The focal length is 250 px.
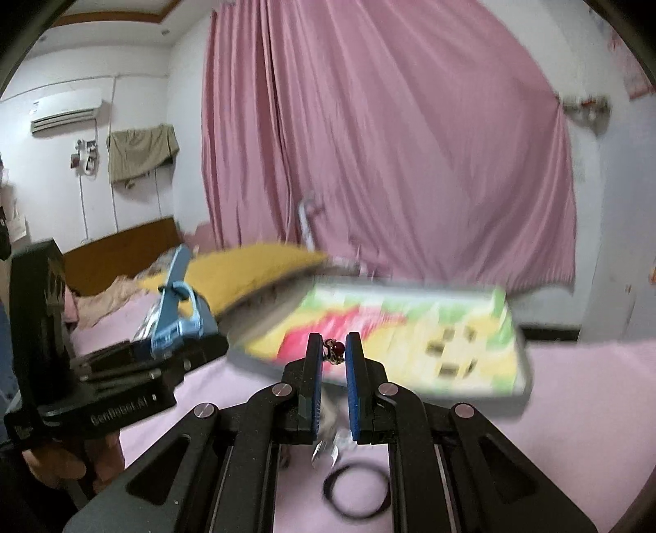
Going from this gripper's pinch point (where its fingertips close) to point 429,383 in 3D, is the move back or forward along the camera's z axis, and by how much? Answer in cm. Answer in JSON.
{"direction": "forward", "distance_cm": 9.5}

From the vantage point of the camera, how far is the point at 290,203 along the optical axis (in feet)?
4.889

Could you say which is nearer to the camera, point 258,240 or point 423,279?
point 423,279

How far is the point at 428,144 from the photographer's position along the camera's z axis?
1.033 meters

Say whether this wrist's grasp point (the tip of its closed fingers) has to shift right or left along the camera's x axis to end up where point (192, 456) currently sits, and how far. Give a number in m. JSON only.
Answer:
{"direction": "left", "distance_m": 0.035}

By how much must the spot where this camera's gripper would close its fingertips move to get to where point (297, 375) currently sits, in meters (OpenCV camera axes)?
(-0.013, 0.000, -0.041)

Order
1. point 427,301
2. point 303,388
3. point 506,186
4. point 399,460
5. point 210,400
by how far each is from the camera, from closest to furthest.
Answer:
point 399,460 → point 303,388 → point 210,400 → point 427,301 → point 506,186

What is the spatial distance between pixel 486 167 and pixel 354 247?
0.865 m

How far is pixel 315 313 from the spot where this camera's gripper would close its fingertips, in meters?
0.285

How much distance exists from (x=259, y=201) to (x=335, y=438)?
166.1cm

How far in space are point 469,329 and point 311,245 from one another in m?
1.269

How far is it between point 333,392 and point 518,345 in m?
0.215

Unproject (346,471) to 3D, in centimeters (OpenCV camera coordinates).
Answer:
(1.3, 15.2, 15.3)

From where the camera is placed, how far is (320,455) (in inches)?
6.71

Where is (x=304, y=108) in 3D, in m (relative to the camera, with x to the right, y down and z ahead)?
(-0.152, -1.027, 1.282)

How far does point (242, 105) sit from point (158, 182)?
1.361 metres

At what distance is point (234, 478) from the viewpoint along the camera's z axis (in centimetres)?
4.0

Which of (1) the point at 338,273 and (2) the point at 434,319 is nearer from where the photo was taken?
(2) the point at 434,319

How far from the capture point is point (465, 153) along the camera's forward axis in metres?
0.961

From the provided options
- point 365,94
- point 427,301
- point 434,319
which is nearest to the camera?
point 434,319

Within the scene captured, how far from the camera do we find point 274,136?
1.361 meters

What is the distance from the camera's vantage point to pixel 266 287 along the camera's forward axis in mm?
717

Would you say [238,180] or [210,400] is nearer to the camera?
[210,400]

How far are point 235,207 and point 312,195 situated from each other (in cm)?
68.5

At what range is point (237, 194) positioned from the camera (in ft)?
5.624

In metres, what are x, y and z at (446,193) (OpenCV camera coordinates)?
(0.569, -0.404, 1.088)

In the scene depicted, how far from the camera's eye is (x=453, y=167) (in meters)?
1.015
